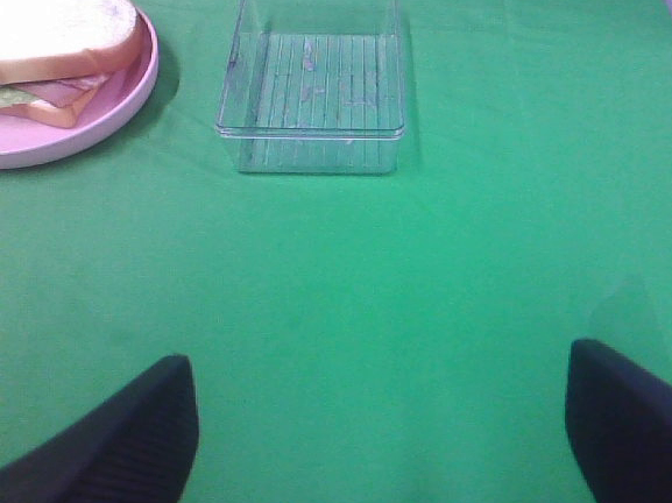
**Does the sandwich near (64,43) lie left or right of the jaws?
A: left
B: right**
A

**What is the vertical displacement of the sandwich near (64,43) from the gripper axis in the end effector's frame?
A: up by 5 cm
B: down by 5 cm**
A

**How far does the hand need to go straight ahead to be even with the sandwich near (64,43)?
A: 20 cm
B: 37 cm**
B

